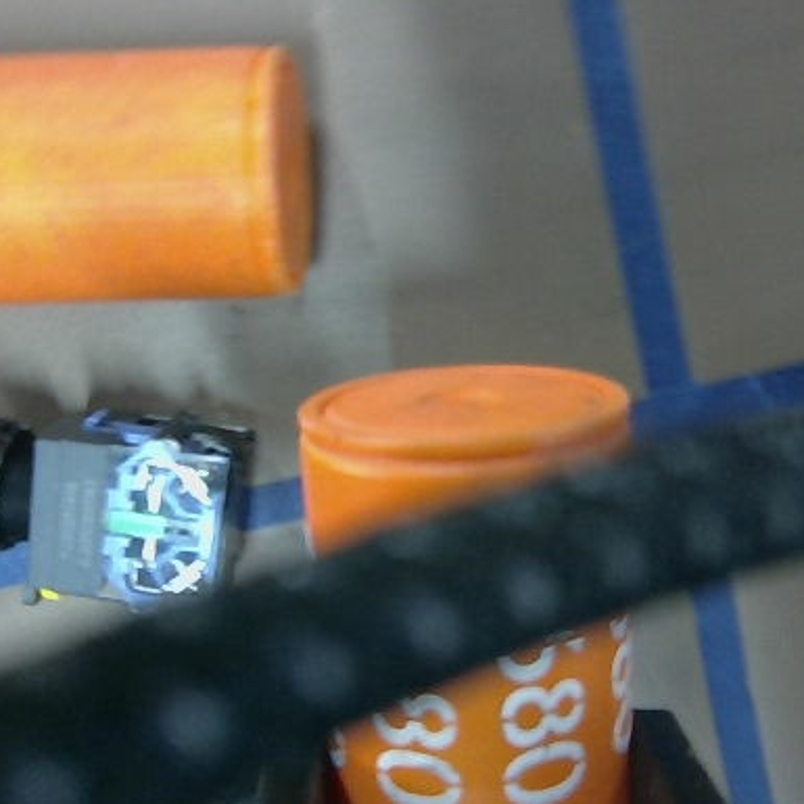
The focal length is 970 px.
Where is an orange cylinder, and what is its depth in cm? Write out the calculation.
Position in the image: (97, 174)
Edges: (57, 55), (65, 299)
Size in pixels = sqrt((65 - 57)^2 + (299 - 55)^2) = 244 px
True size: about 4.2 cm
Distance = focal length * true size / size in pixels = 970 * 4.2 / 244 = 16.7 cm
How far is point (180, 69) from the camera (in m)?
0.164
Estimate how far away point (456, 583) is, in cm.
11.4
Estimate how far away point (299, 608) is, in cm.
11.4
